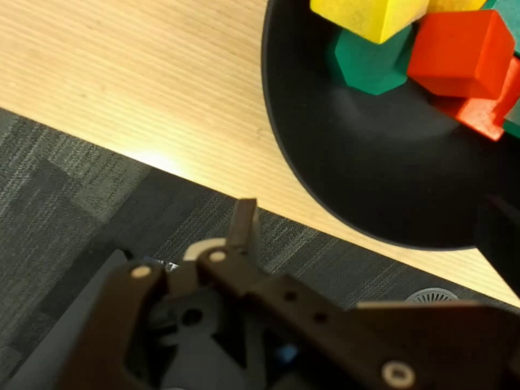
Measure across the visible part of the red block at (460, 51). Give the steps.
Real span ≈ 4.5 cm
Edge pixels: (413, 48), (512, 56)
Span in the image = √((512 - 413)² + (56 - 48)²) = 99 px
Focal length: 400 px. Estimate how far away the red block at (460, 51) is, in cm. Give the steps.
Depth = focal length × real span / span in the image = 400 × 4.5 / 99 = 18.2 cm
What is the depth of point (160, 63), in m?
0.233
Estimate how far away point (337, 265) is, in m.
1.183
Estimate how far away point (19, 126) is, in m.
1.035
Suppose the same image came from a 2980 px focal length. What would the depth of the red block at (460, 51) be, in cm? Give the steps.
Depth = focal length × real span / span in the image = 2980 × 4.5 / 99 = 135.5 cm
